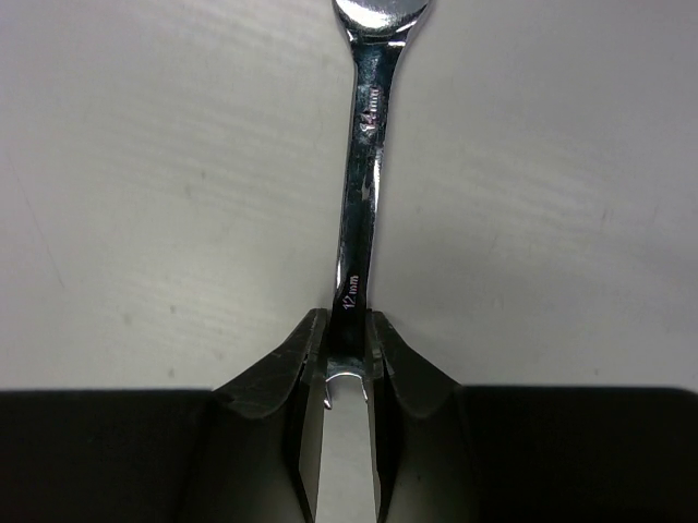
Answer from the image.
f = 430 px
Operator: What's the distance between the gripper's fingertips and the silver wrench?
A. 9 centimeters
B. 6 centimeters
Robot: A.
